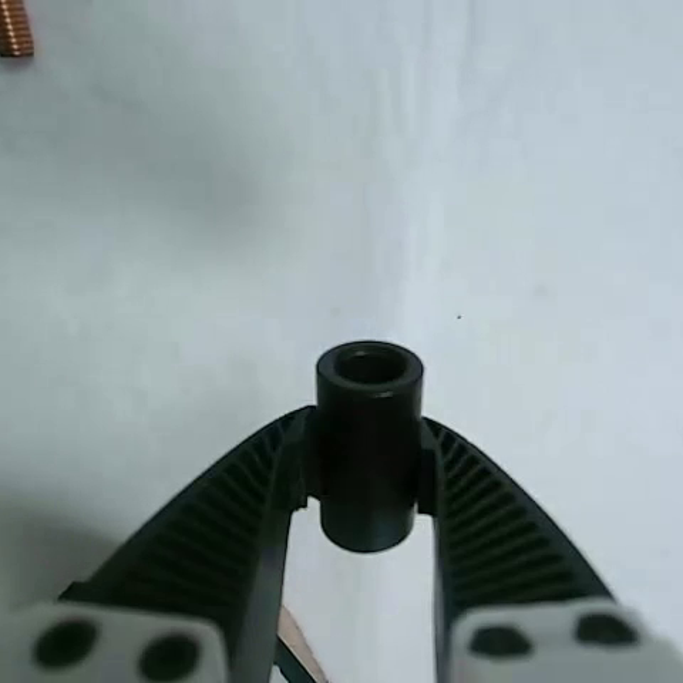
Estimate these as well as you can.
Looking at the picture, what's the actual width of the sleeve in cm? 2.3 centimeters
What is the longest dimension of the sleeve in cm? 4.5 centimeters
How far into the scene is the sleeve, counting from the camera in cm? 13.0 centimeters
